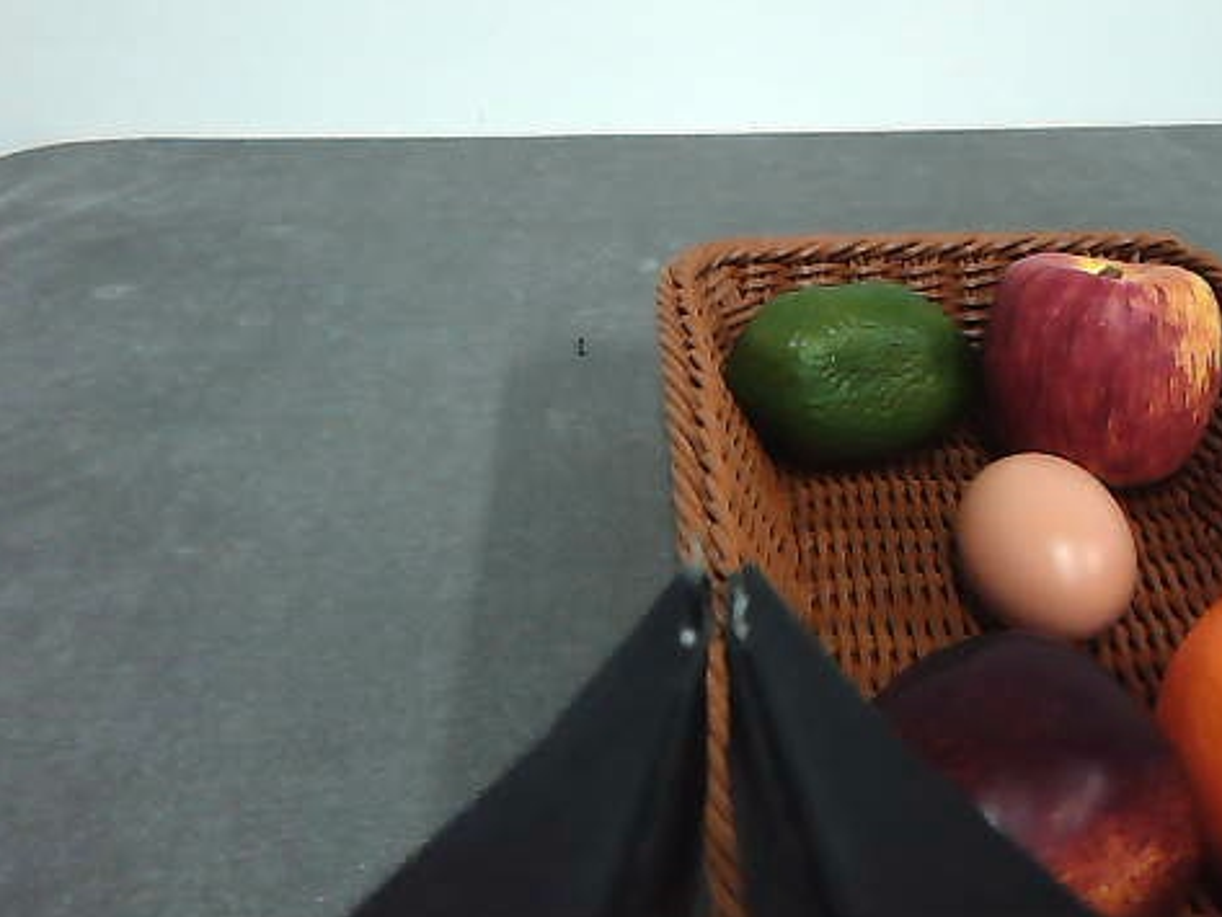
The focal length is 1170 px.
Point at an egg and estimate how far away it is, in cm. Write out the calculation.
Location: (1045, 543)
Endpoints: (975, 475), (1118, 618)
Size in pixels = sqrt((1118 - 975)^2 + (618 - 475)^2) = 202 px
Actual size: about 5.1 cm
Depth = focal length * actual size / size in pixels = 1170 * 5.1 / 202 = 29.5 cm
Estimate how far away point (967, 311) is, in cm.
42.8
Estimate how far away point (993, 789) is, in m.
0.201
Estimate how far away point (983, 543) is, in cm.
30.5
